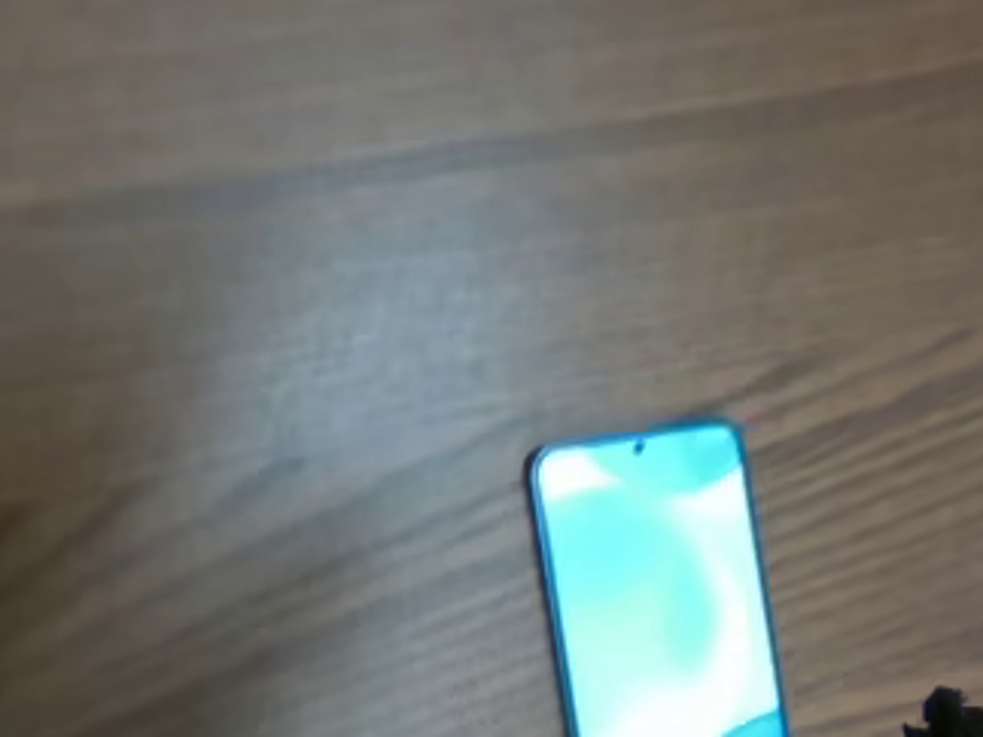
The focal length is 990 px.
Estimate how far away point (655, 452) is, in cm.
32.3
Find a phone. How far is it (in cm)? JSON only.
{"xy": [646, 516], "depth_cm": 32.1}
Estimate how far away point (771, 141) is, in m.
0.346
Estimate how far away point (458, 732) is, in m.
0.313
